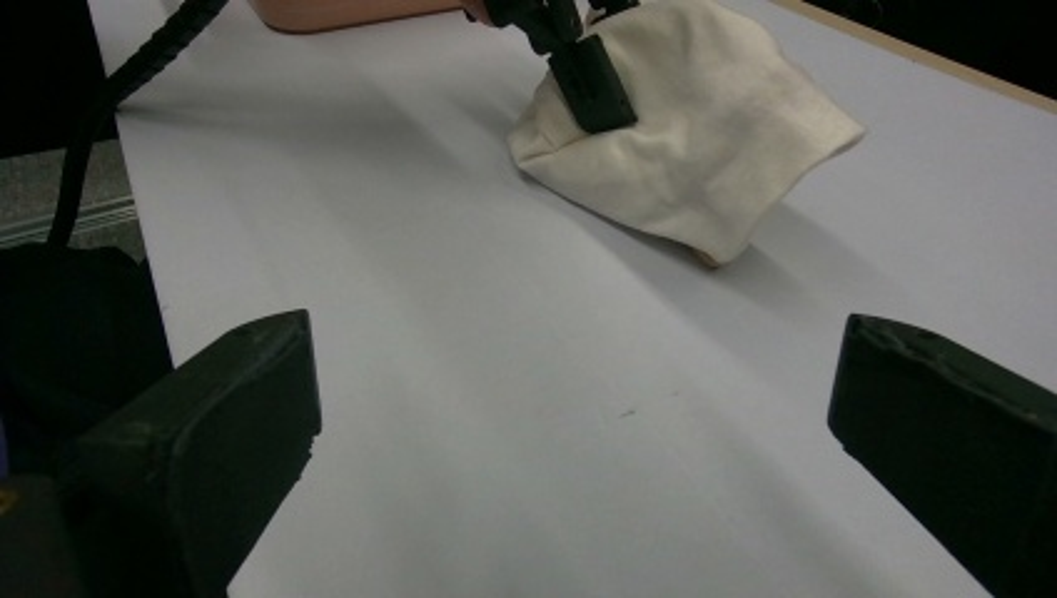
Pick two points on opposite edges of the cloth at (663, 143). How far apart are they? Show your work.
Actual span ≈ 9.3 cm
Opposite edges: (597, 210), (769, 37)
Apparent span = √((769 - 597)² + (210 - 37)²) = 244 px
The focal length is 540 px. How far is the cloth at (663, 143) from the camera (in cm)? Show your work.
Depth = focal length × actual span / apparent span = 540 × 9.3 / 244 = 20.6 cm
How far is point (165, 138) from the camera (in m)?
0.28
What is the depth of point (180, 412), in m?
0.06
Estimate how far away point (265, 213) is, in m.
0.24
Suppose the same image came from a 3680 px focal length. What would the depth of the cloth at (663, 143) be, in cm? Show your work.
Depth = focal length × actual span / apparent span = 3680 × 9.3 / 244 = 140.3 cm
